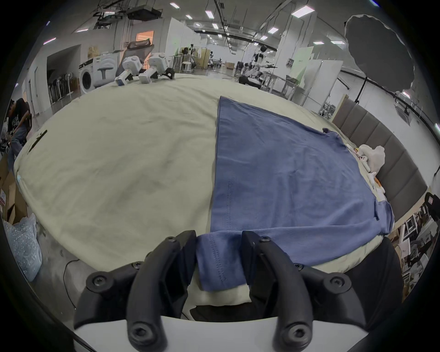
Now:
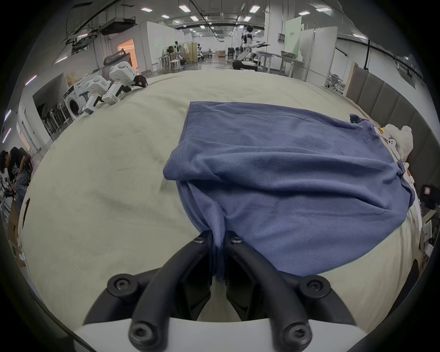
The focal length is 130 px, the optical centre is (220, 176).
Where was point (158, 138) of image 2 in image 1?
[203, 107]
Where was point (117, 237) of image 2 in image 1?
[187, 133]
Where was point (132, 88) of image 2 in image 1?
[160, 77]
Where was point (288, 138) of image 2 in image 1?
[271, 123]
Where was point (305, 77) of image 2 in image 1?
[302, 102]
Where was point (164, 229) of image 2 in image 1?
[215, 133]
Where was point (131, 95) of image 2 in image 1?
[162, 81]
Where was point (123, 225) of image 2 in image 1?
[191, 130]
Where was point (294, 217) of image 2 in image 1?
[271, 144]
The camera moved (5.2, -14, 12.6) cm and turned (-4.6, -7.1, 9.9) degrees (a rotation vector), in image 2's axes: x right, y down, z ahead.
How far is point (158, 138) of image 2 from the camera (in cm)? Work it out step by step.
Match in image 1: (203, 107)
Lens distortion: too large to triangulate
Depth by eye ≈ 17.1 cm
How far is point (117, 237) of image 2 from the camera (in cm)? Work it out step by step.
Match in image 1: (187, 133)
Lens distortion: too large to triangulate
Depth by eye ≈ 8.7 cm
